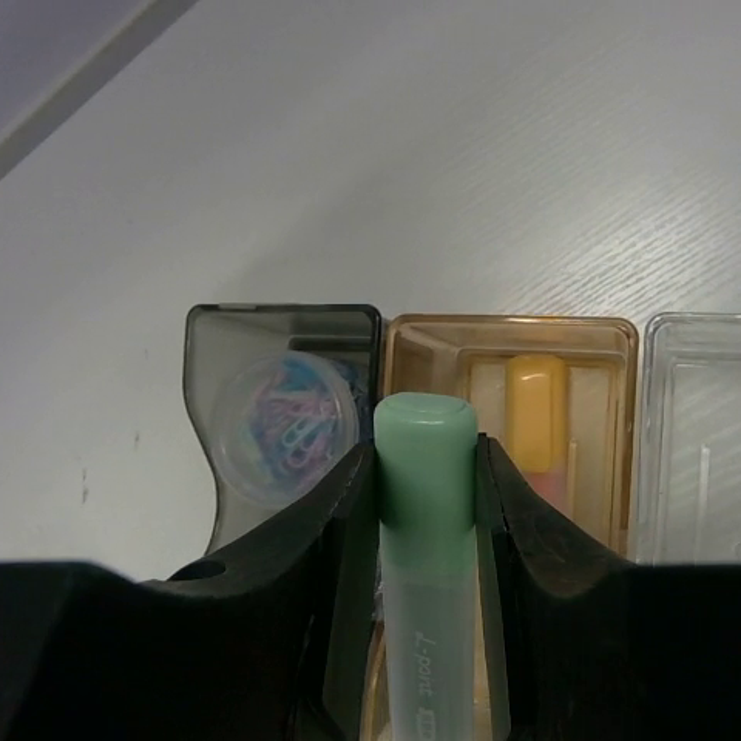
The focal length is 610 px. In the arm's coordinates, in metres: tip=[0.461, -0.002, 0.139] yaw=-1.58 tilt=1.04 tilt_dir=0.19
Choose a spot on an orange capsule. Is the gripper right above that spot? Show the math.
Orange capsule: at (534, 406)
Where the gripper would land: (428, 454)
Error right in the picture: about 0.011 m
Error up in the picture: about 0.017 m
Picture right, in the arm's axes = (cos(yaw), sin(yaw)) = (cos(-1.58), sin(-1.58)) = (-0.009, -1.000)
Picture up, in the arm's axes = (-sin(yaw), cos(yaw)) = (1.000, -0.009)
Move = error right * picture right + error up * picture up = 0.011 * (-0.009, -1.000) + 0.017 * (1.000, -0.009) = (0.017, -0.011) m
Target = tip + move = (0.461, -0.002) + (0.017, -0.011) = (0.478, -0.013) m
Length of the move = sqrt(0.017^2 + (-0.011)^2) = 0.02025 m
Lined up (within 0.02 m)? 0.02025 >= 0.02, so no
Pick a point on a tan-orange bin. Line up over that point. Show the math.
Tan-orange bin: at (615, 343)
Where the gripper would land: (428, 454)
Error right in the picture: about 0.043 m
Error up in the picture: about 0.033 m
Picture right, in the arm's axes = (cos(yaw), sin(yaw)) = (cos(-1.58), sin(-1.58)) = (-0.009, -1.000)
Picture up, in the arm's axes = (-sin(yaw), cos(yaw)) = (1.000, -0.009)
Move = error right * picture right + error up * picture up = 0.043 * (-0.009, -1.000) + 0.033 * (1.000, -0.009) = (0.033, -0.043) m
Target = tip + move = (0.461, -0.002) + (0.033, -0.043) = (0.494, -0.045) m
Length of the move = sqrt(0.033^2 + (-0.043)^2) = 0.054 m
Already lined up (within 0.02 m)? 0.054 >= 0.02, so no
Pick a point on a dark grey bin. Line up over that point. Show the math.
Dark grey bin: at (213, 343)
Where the gripper would land: (428, 454)
Error right in the picture: about -0.098 m
Error up in the picture: about 0.041 m
Picture right, in the arm's axes = (cos(yaw), sin(yaw)) = (cos(-1.58), sin(-1.58)) = (-0.009, -1.000)
Picture up, in the arm's axes = (-sin(yaw), cos(yaw)) = (1.000, -0.009)
Move = error right * picture right + error up * picture up = -0.098 * (-0.009, -1.000) + 0.041 * (1.000, -0.009) = (0.042, 0.098) m
Target = tip + move = (0.461, -0.002) + (0.042, 0.098) = (0.503, 0.096) m
Length of the move = sqrt(0.042^2 + 0.098^2) = 0.107 m
Already lined up (within 0.02 m)? 0.107 >= 0.02, so no
